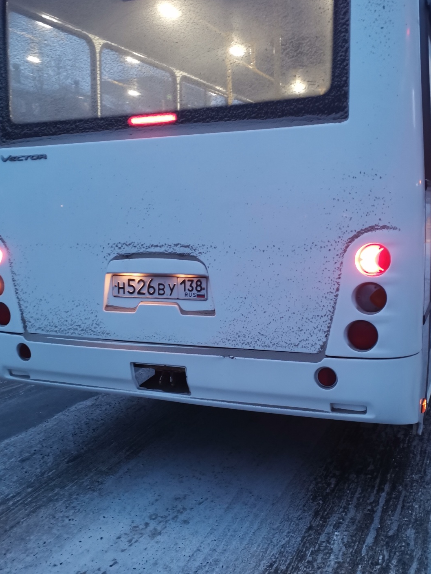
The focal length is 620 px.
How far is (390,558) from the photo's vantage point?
284 cm

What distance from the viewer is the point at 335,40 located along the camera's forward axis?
9.45 feet

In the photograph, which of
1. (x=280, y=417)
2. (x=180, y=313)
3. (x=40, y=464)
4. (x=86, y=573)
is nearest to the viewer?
(x=86, y=573)

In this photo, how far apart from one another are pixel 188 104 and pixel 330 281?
1.17m

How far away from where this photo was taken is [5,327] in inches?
152

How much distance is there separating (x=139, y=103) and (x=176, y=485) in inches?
85.9

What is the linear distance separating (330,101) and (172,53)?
2.97 ft

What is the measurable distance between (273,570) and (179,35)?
2.66 m

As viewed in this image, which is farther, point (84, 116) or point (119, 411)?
point (119, 411)

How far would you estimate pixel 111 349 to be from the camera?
3.52 m

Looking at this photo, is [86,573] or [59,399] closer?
[86,573]

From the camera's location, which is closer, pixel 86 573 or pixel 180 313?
pixel 86 573

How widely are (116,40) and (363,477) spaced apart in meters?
2.89

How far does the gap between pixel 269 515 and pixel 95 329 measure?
4.57 ft

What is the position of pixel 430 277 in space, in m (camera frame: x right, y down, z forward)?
(1.20, -0.06, 3.41)

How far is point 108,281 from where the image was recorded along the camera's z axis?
349 cm

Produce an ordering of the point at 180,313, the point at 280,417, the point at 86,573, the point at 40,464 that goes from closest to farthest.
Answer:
the point at 86,573 → the point at 180,313 → the point at 40,464 → the point at 280,417

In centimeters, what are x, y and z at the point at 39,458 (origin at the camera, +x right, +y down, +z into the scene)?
(-113, 111, 407)

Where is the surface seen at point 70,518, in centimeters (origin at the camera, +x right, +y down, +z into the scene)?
(-76, 122, 330)

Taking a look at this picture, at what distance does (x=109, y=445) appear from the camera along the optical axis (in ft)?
14.0

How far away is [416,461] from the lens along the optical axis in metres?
3.87

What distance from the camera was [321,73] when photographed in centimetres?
290

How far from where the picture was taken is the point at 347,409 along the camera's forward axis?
3.08 m
